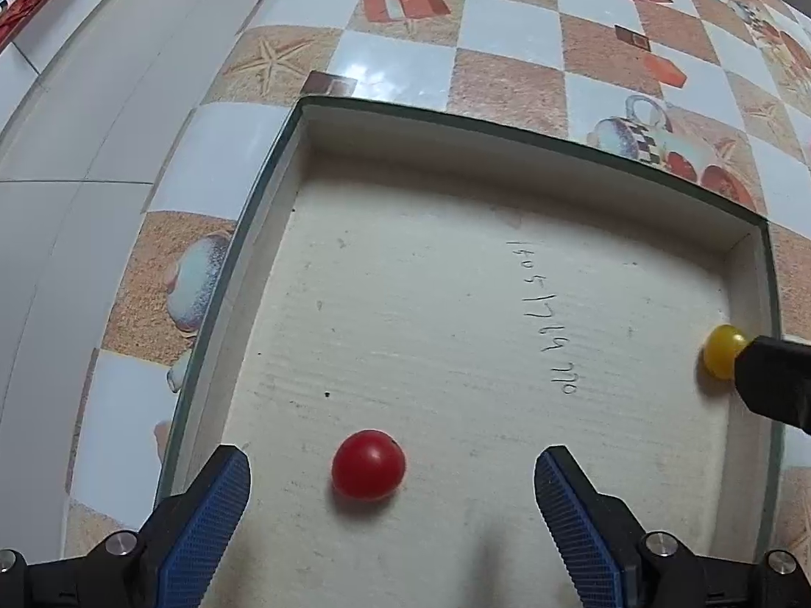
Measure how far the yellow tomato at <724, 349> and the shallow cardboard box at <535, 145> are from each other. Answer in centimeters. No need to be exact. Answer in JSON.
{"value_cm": 11}
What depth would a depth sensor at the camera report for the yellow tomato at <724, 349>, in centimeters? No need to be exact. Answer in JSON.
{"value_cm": 15}
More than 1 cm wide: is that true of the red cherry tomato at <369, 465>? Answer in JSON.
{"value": true}
